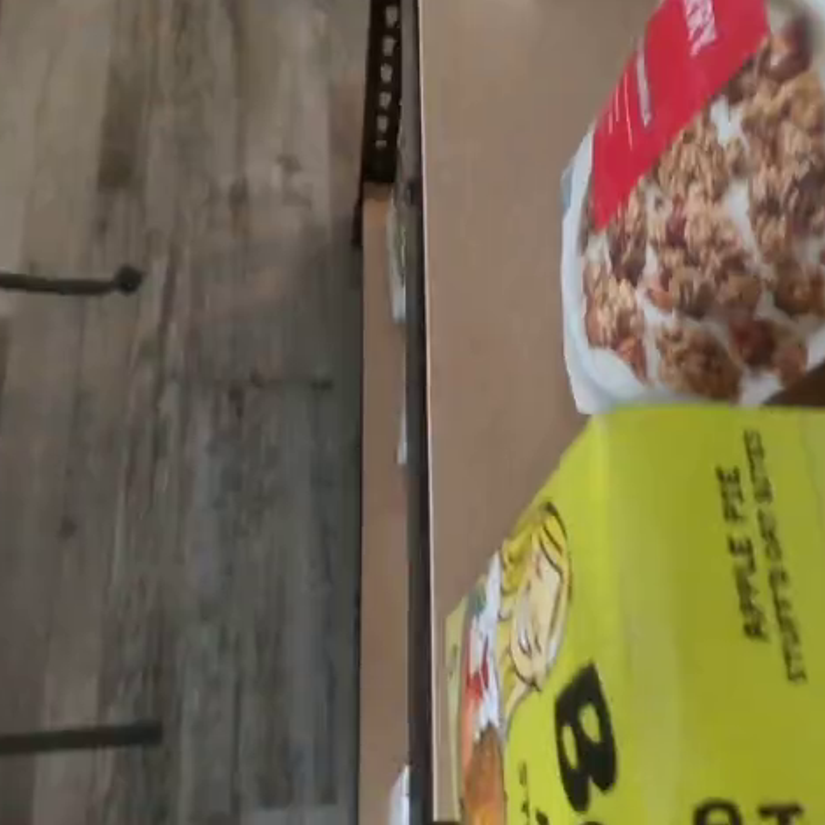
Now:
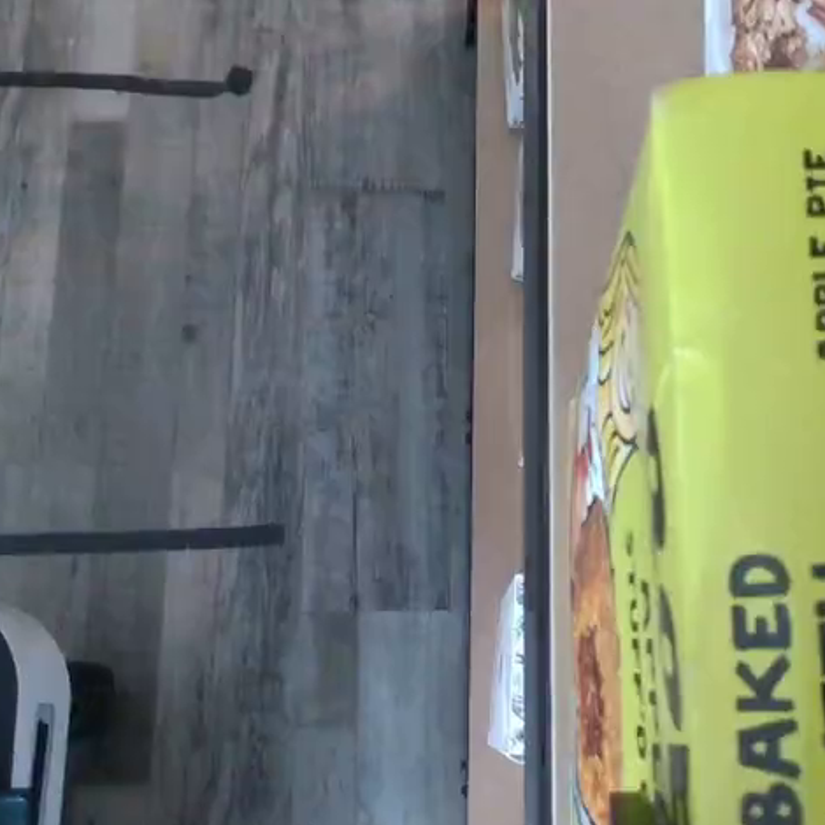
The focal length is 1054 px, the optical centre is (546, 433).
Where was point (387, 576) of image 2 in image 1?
[270, 774]
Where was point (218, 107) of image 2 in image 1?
[105, 307]
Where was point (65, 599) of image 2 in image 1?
out of view
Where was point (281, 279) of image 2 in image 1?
[165, 470]
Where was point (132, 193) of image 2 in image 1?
[14, 389]
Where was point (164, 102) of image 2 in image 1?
[50, 301]
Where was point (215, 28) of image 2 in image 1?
[105, 231]
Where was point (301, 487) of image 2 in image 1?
[181, 682]
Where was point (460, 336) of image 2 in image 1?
[347, 521]
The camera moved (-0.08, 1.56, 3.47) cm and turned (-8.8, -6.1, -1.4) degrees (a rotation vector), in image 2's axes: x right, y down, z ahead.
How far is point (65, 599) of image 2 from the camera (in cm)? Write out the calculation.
Same point in image 1: out of view, so can't triangulate
Depth by eye ≈ 94.7 cm
